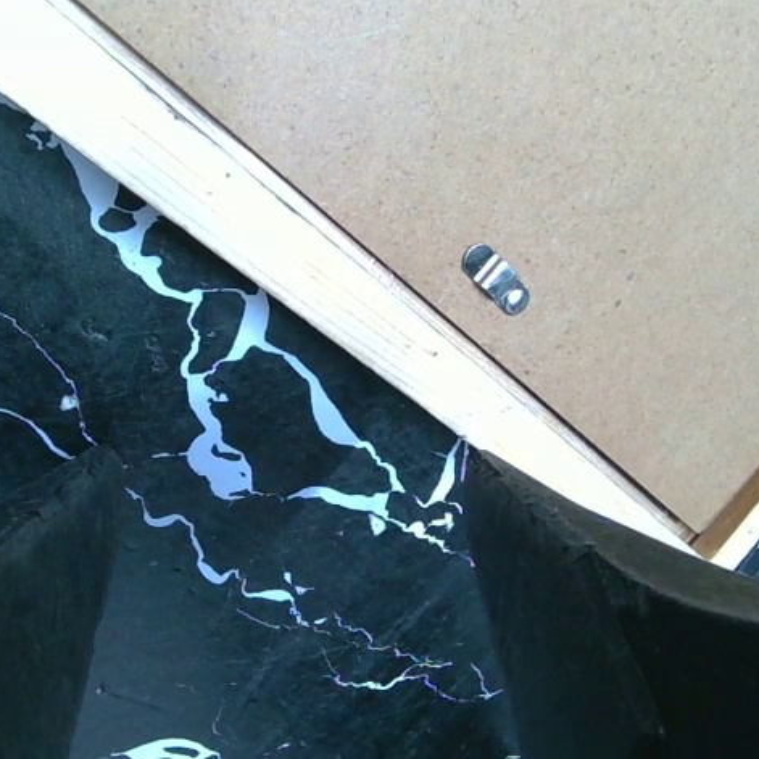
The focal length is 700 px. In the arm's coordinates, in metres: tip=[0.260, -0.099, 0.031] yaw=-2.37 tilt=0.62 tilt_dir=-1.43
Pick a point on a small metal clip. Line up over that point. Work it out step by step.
Small metal clip: pixel (487, 268)
Where the gripper would land: (266, 432)
Error right in the picture ~ 0.048 m
Error up in the picture ~ 0.037 m
Picture right, in the arm's axes = (cos(yaw), sin(yaw)) = (cos(-2.37), sin(-2.37)) = (-0.717, -0.697)
Picture up, in the arm's axes = (-sin(yaw), cos(yaw)) = (0.697, -0.717)
Move = error right * picture right + error up * picture up = 0.048 * (-0.717, -0.697) + 0.037 * (0.697, -0.717) = (-0.009, -0.060) m
Goal = tip + move = (0.260, -0.099) + (-0.009, -0.060) = (0.251, -0.159) m
Distance to move = sqrt((-0.009)**2 + (-0.060)**2) = 0.061 m
Lined up already (within 0.02 m)? 0.061 >= 0.02, so no
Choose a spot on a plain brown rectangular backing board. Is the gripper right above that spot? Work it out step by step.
Plain brown rectangular backing board: pixel (709, 147)
Where the gripper would land: (266, 432)
Error right in the picture ~ 0.110 m
Error up in the picture ~ 0.062 m
Picture right, in the arm's axes = (cos(yaw), sin(yaw)) = (cos(-2.37), sin(-2.37)) = (-0.717, -0.697)
Picture up, in the arm's axes = (-sin(yaw), cos(yaw)) = (0.697, -0.717)
Move = error right * picture right + error up * picture up = 0.110 * (-0.717, -0.697) + 0.062 * (0.697, -0.717) = (-0.036, -0.121) m
Goal = tip + move = (0.260, -0.099) + (-0.036, -0.121) = (0.224, -0.220) m
Distance to move = sqrt((-0.036)**2 + (-0.121)**2) = 0.126 m
Lined up (within 0.02 m)? 0.126 >= 0.02, so no
